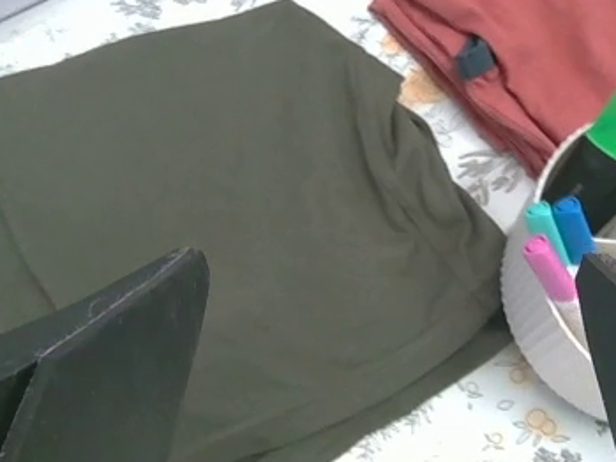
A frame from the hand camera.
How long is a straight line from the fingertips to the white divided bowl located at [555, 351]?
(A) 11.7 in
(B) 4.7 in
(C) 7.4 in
(C) 7.4 in
